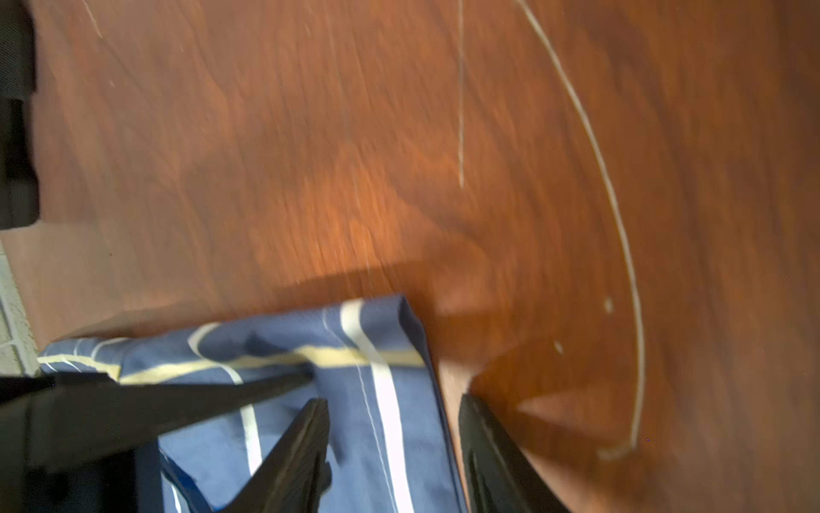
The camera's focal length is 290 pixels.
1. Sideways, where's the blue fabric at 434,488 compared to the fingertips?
Right by 12 mm
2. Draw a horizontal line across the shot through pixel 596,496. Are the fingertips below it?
No
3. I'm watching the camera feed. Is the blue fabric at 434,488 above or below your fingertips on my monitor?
Below
